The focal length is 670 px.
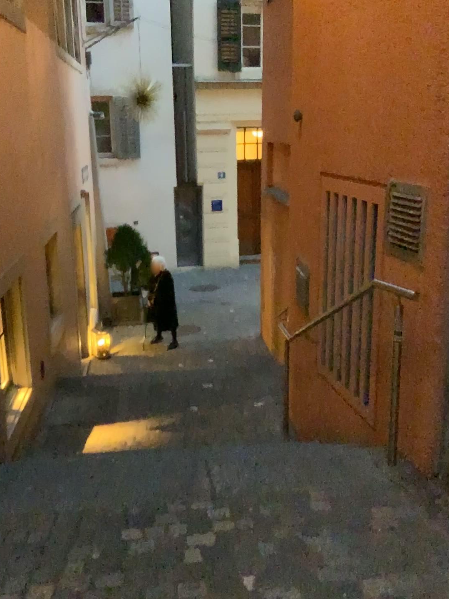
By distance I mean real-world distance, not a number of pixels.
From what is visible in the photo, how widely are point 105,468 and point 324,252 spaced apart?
1.92m

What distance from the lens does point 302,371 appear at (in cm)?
458

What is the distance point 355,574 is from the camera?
7.65 ft

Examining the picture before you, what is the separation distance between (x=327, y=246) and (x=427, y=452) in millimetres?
1531

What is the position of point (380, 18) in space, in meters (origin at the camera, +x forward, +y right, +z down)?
(3.21, 0.76, -1.37)

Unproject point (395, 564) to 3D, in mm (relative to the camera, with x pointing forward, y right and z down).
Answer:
(2381, 607, 939)

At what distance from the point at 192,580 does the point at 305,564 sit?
0.40 meters

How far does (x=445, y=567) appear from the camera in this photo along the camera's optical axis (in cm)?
235

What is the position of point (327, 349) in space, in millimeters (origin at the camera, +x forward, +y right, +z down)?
(4310, 664, 322)

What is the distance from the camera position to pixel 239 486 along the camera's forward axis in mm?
3027

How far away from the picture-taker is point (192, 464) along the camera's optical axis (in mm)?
3248

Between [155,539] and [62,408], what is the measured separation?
2.26 metres

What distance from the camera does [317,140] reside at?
4279mm

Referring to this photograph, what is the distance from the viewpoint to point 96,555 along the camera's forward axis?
2.50 meters

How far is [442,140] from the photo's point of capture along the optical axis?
2.77m

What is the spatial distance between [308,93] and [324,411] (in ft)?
7.03

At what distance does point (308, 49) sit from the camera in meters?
4.39
